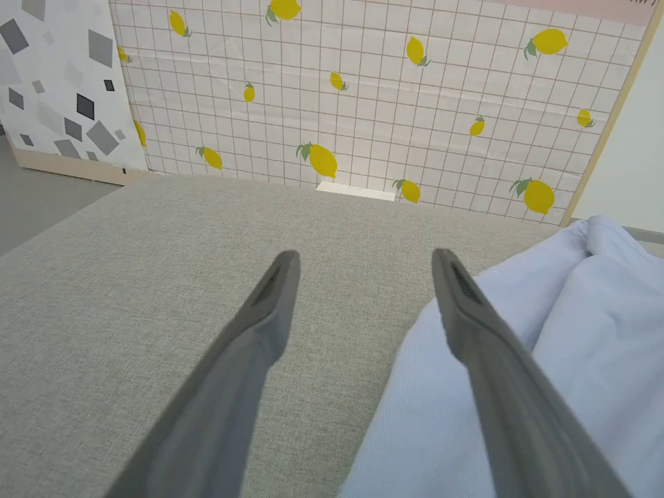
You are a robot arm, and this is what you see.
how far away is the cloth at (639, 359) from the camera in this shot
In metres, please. Roughly 0.210 metres
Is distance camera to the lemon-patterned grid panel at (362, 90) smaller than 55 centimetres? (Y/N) N
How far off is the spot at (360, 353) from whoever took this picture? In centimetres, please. Roughly 22.7 centimetres
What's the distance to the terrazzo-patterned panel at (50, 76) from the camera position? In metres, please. Roughly 0.998 metres
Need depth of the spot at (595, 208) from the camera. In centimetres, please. Roughly 96.8 centimetres
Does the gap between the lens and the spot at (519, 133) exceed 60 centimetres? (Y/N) Y
